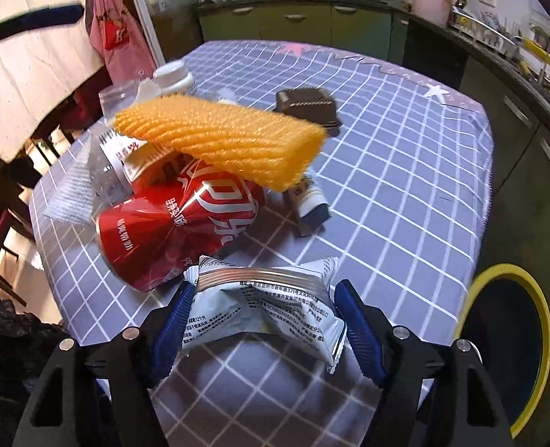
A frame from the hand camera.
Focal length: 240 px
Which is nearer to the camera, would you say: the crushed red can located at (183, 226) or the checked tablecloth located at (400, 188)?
the crushed red can
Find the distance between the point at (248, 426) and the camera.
106 millimeters
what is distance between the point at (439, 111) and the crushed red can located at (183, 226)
358 millimeters
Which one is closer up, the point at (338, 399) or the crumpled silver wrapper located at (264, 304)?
the crumpled silver wrapper located at (264, 304)
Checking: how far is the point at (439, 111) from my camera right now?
257 millimeters
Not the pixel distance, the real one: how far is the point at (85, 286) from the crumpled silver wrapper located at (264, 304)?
182 millimeters
